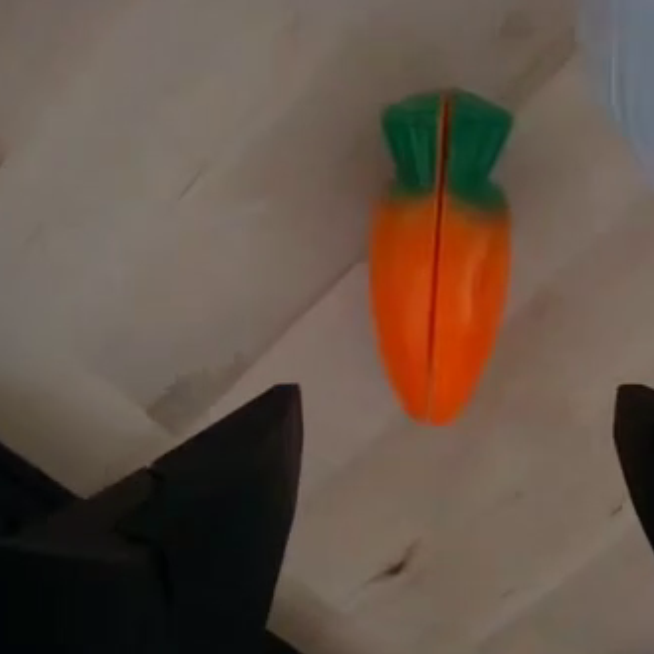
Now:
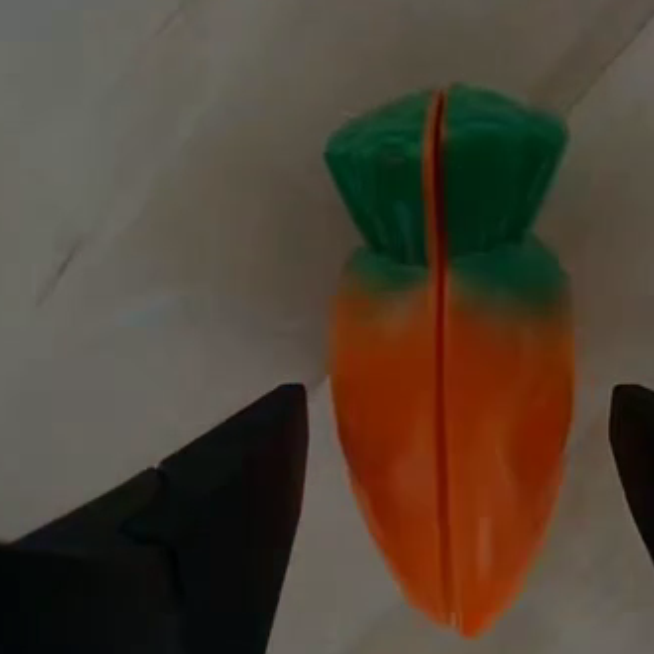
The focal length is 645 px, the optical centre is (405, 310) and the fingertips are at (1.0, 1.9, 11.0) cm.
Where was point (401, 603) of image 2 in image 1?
[397, 411]
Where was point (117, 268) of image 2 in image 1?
[227, 186]
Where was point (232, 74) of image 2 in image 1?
[315, 70]
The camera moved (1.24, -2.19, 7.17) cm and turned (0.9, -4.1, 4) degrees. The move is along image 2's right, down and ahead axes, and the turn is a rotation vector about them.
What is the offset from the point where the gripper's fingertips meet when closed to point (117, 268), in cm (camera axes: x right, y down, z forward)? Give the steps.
Same point in image 1: (227, 186)
Lens distortion: small
With the camera's turn undone = (227, 186) rotated by (-0.9, 4.1, -4) degrees = (269, 209)
Parallax in x = 269 - 117 = 152 px
Pixels from centre = 269 - 405 = -136 px
Depth = (focal length * move right - pixels from centre * move ahead) / parallax = (645 * 1.24 - (-136) * 7.17) / 152 = (799.8 - (-975.12)) / 152 = 1774.92 / 152 = 11.7 cm
Right of the camera = (x - centre x) * depth / focal length = (117 - 405) * 11.7 / 645 = -5.2 cm
Down from the camera = (y - centre y) * depth / focal length = (268 - 310) * 11.7 / 645 = -0.8 cm
From the fingertips = (right, down, depth) - fingertips = (-5.2, -0.8, 11.7) - (1.0, 1.9, 11.0) = (-6.2, -2.7, 0.7) cm
Between the fingers? no
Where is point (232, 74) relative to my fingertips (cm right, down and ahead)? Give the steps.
Same point in image 1: (315, 70)
Lens distortion: small
With the camera's turn undone = (315, 70) rotated by (-0.9, 4.1, -4) degrees = (346, 89)
Parallax in x = 346 - 232 = 114 px
Pixels from centre = 346 - 405 = -59 px
Depth = (focal length * move right - pixels from centre * move ahead) / parallax = (645 * 1.24 - (-59) * 7.17) / 114 = (799.8 - (-423.03)) / 114 = 1222.83 / 114 = 10.7 cm
Right of the camera = (x - centre x) * depth / focal length = (232 - 405) * 10.7 / 645 = -2.9 cm
Down from the camera = (y - centre y) * depth / focal length = (74 - 310) * 10.7 / 645 = -3.9 cm
From the fingertips = (right, down, depth) - fingertips = (-2.9, -3.9, 10.7) - (1.0, 1.9, 11.0) = (-3.9, -5.8, -0.3) cm
Between the fingers? no
